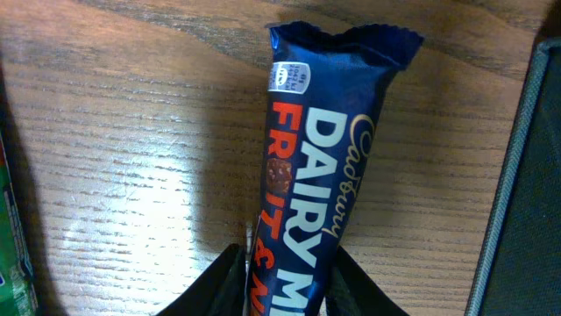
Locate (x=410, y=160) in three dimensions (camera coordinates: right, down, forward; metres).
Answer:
(0.044, 0.001, 0.097)

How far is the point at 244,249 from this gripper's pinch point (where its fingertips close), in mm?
13

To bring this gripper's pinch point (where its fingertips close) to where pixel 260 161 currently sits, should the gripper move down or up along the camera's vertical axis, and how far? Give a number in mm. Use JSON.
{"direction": "up", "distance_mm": 33}

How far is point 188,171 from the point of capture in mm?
93

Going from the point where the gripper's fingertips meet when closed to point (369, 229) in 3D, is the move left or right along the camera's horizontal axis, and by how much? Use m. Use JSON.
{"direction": "right", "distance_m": 0.032}

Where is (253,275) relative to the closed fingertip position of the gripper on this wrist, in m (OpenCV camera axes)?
(-0.007, 0.000, -0.013)

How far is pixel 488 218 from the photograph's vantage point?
0.340 ft

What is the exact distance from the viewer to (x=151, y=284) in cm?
10.2

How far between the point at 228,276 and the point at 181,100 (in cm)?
5.3

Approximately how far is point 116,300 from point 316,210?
0.276ft

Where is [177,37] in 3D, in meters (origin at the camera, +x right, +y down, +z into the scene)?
(-0.031, -0.036, 0.084)

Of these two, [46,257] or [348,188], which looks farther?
[46,257]

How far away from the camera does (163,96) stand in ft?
0.286

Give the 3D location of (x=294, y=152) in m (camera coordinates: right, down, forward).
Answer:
(0.003, -0.002, 0.071)

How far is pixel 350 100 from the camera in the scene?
0.068m

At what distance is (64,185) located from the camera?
0.301 ft

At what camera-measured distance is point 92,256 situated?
0.098 m

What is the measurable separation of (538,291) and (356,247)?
0.175ft

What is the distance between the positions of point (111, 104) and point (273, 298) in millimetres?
75

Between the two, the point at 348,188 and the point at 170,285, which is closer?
the point at 348,188

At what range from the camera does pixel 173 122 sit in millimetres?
89

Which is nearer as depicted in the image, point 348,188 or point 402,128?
point 348,188

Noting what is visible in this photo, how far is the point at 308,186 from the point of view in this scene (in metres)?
0.072

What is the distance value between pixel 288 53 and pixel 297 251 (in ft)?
0.165

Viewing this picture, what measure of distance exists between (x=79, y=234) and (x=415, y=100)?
0.121 m
